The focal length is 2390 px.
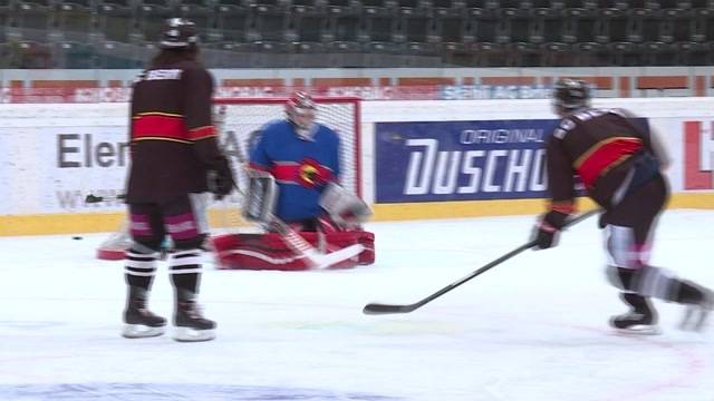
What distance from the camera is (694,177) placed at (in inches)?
851

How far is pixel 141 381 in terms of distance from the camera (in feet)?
24.3

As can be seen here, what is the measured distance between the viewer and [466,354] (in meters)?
8.38

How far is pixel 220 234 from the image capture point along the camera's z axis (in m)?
14.8

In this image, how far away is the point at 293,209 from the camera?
14016mm

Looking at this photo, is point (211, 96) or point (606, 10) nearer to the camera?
point (211, 96)

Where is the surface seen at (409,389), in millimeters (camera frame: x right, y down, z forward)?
(161, 573, 7227)

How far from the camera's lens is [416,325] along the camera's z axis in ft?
31.6

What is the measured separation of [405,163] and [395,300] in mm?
8625

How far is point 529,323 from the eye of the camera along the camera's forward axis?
982 cm

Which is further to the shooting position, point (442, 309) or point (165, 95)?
point (442, 309)

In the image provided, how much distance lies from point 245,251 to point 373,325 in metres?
3.99

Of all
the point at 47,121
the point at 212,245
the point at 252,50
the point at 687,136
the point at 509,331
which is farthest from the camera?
the point at 252,50

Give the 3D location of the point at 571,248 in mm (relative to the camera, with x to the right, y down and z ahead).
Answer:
(1415, 320, 15719)

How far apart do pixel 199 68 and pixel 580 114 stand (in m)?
1.48

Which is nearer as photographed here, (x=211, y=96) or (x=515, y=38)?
(x=211, y=96)

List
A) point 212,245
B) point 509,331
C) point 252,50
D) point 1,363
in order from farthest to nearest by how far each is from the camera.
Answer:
point 252,50 > point 212,245 > point 509,331 > point 1,363

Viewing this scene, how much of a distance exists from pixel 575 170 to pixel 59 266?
561 centimetres

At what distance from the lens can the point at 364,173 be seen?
19812 mm

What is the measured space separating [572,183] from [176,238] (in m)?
1.51

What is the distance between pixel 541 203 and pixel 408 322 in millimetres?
11177

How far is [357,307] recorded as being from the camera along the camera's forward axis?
10.7 m

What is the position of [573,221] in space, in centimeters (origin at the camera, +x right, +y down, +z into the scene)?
(86, 8, 941)
